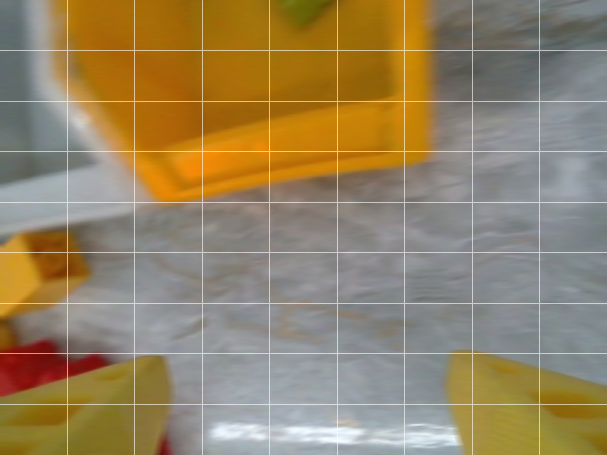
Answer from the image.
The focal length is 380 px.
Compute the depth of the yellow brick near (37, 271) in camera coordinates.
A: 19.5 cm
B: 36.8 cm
A
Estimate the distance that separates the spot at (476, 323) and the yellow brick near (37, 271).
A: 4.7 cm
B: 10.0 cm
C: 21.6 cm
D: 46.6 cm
C
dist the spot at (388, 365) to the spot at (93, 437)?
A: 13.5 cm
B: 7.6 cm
A
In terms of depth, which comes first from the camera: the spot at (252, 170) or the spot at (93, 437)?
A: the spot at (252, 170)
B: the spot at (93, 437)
B
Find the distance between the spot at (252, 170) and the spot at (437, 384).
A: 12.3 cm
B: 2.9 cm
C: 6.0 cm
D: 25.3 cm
A
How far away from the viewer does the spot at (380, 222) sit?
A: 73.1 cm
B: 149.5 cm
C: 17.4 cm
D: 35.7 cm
C
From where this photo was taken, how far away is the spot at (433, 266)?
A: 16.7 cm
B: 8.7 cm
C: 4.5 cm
A
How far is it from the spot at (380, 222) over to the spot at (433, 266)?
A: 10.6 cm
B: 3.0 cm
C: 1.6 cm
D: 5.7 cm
B
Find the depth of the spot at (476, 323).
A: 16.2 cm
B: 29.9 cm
A
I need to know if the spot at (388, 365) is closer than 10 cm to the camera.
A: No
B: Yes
A
